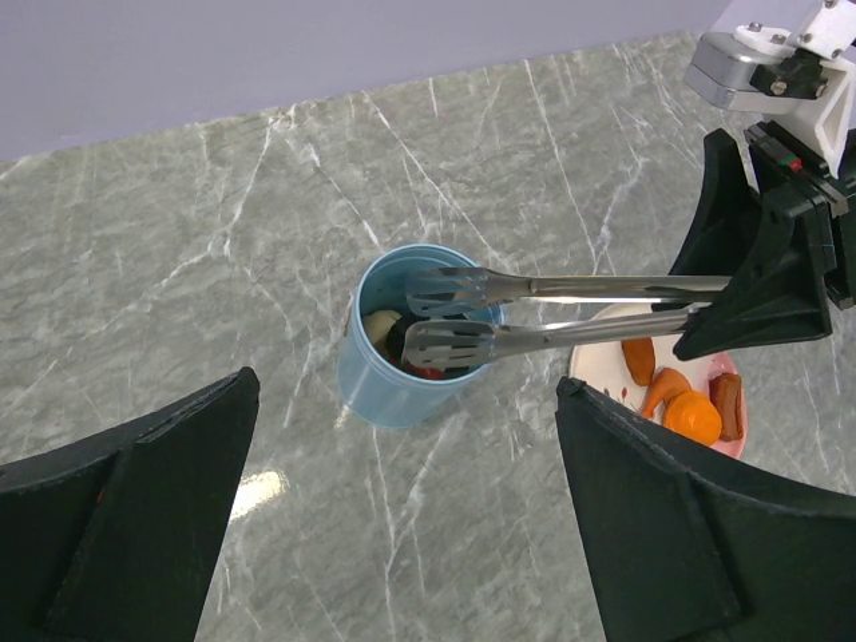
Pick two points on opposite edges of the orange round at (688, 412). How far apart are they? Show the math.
True size ~ 5.5 cm
Opposite edges: (670, 403), (722, 429)
Size in pixels = sqrt((722 - 670)**2 + (429 - 403)**2) = 58 px
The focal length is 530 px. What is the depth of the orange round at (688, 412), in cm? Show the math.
Distance = focal length * true size / size in pixels = 530 * 5.5 / 58 = 50.3 cm
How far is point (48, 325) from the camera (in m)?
0.44
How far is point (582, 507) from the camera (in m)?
0.12
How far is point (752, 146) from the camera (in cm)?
27.3
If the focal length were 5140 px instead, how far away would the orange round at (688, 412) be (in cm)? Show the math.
Distance = focal length * true size / size in pixels = 5140 * 5.5 / 58 = 487.4 cm
